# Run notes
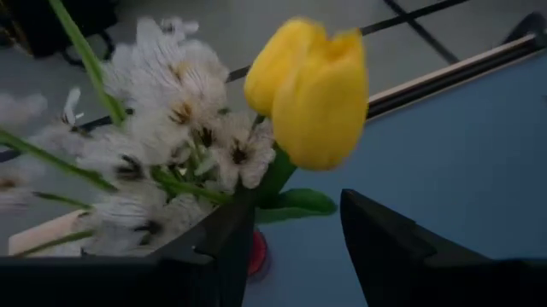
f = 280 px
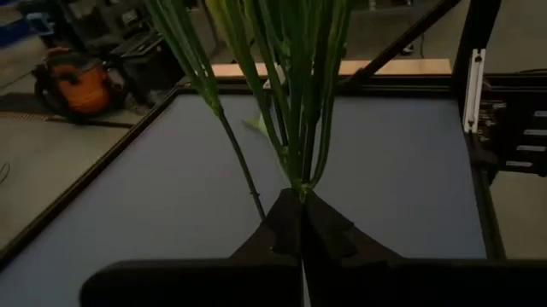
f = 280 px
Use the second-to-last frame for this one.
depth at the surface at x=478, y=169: 41.8 centimeters
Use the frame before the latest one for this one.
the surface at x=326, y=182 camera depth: 41.6 centimeters
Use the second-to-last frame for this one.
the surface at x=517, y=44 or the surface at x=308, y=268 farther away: The surface at x=517, y=44
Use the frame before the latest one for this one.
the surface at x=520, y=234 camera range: 36.8 centimeters
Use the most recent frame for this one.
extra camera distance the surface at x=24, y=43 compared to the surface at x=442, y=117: 325.2 centimeters
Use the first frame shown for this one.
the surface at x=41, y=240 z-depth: 38.1 centimeters
